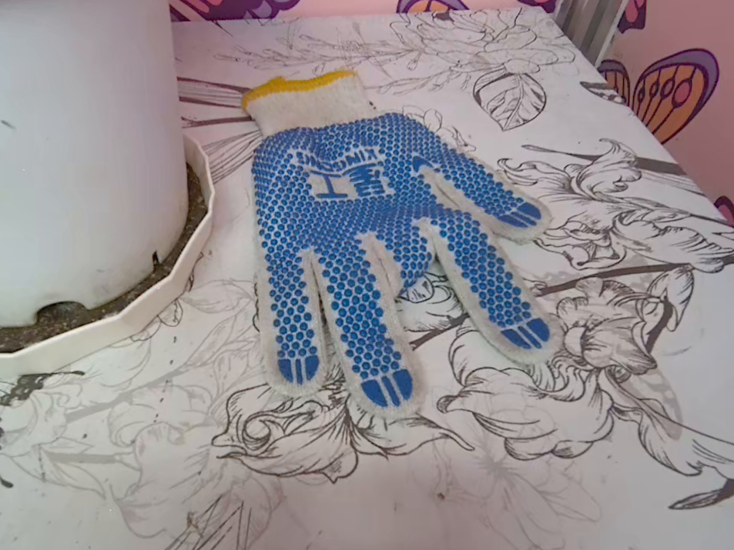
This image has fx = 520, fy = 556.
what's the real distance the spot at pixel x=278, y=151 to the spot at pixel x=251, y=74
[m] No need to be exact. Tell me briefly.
Somewhere around 0.11 m.
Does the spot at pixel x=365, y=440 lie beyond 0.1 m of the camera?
Yep
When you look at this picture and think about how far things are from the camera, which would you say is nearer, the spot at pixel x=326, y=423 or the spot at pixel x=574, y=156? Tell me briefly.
It's the spot at pixel x=326, y=423.
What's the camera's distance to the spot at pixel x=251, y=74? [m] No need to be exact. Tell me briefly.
The depth is 0.36 m.
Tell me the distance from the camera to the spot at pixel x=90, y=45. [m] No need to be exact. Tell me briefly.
The camera is 0.15 m from the spot at pixel x=90, y=45.
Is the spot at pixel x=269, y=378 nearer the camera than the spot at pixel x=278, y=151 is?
Yep
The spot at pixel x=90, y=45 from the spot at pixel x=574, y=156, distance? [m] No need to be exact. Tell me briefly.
approx 0.27 m
